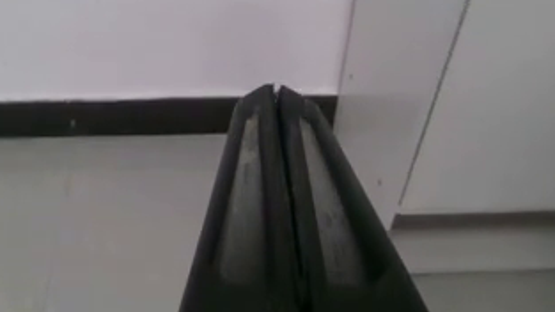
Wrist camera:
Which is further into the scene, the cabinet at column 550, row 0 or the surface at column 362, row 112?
The surface at column 362, row 112 is further.
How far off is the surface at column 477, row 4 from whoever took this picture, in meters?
0.420 meters.
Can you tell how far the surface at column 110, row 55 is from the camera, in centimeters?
69.0 centimeters.
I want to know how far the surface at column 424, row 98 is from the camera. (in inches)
The camera is 19.6 inches from the surface at column 424, row 98.
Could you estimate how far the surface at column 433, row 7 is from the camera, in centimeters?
Roughly 47.0 centimeters from the viewpoint.
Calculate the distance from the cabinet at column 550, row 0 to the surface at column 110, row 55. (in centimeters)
It's about 47.8 centimeters.
